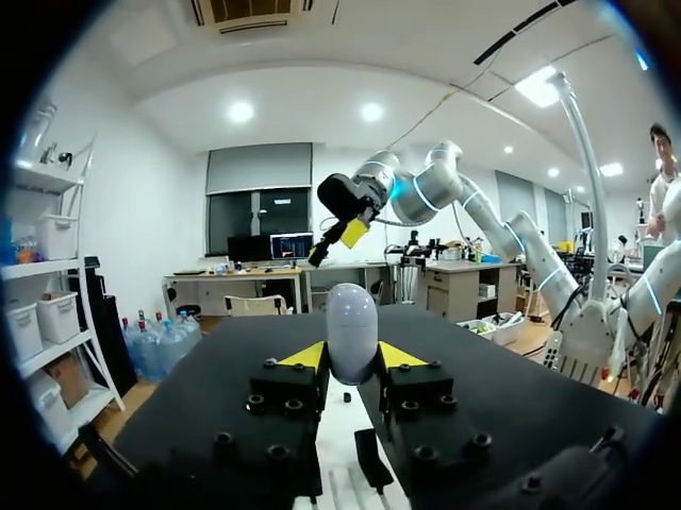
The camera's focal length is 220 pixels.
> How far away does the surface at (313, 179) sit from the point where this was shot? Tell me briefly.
The distance between the lens and the surface at (313, 179) is 2.942 meters.
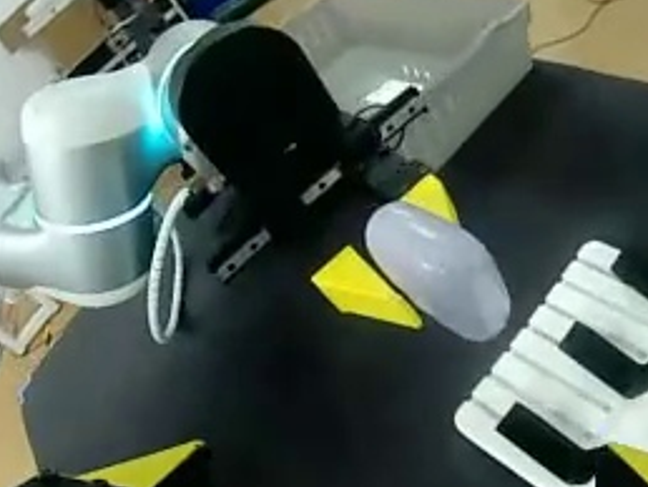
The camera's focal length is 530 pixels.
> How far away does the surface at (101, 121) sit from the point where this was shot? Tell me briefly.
The distance between the lens and the surface at (101, 121) is 0.346 meters.
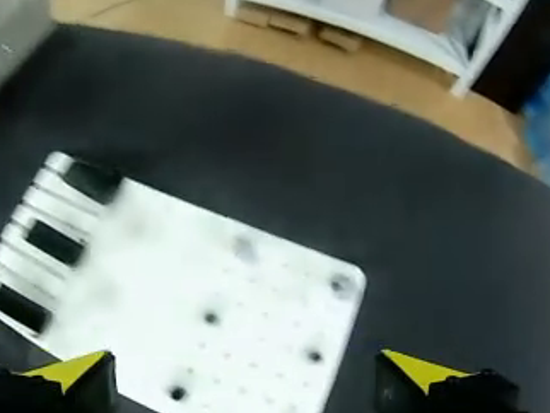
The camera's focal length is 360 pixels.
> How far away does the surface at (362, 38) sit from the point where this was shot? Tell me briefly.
The distance between the lens and the surface at (362, 38) is 1.602 meters.
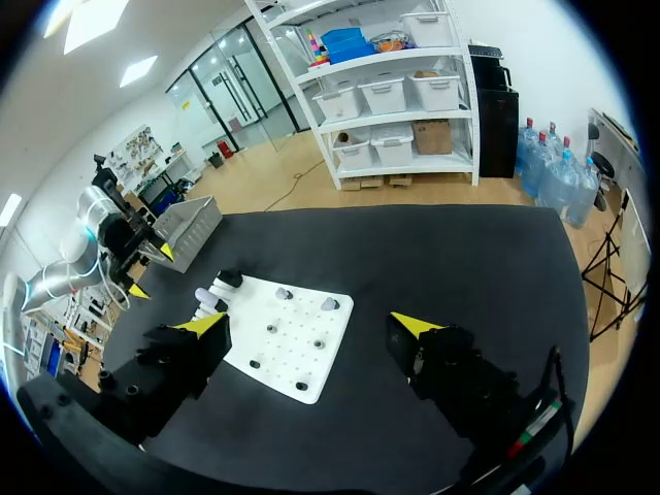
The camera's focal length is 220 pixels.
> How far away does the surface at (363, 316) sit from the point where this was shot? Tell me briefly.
The distance between the lens and the surface at (363, 316) is 0.277 meters.
